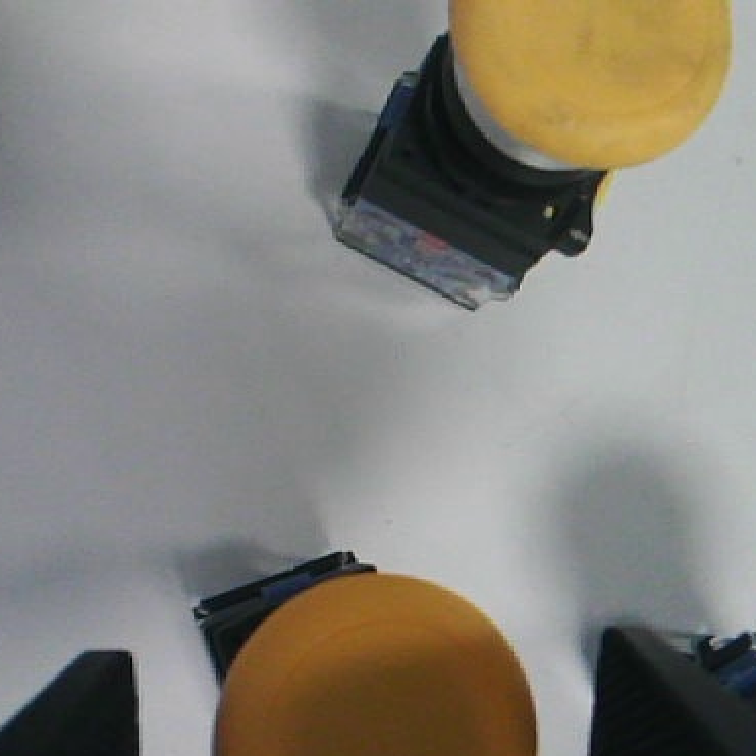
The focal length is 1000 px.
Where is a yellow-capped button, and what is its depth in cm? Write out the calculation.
Position in the image: (600, 82)
Edge pixels: (469, 84), (722, 84)
Apparent size = 722 − 469 = 253 px
True size ≈ 3.7 cm
Depth = focal length × true size ÷ apparent size = 1000 × 3.7 ÷ 253 = 14.6 cm
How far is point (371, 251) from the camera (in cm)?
20.5
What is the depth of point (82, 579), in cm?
19.4
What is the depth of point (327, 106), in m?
0.214
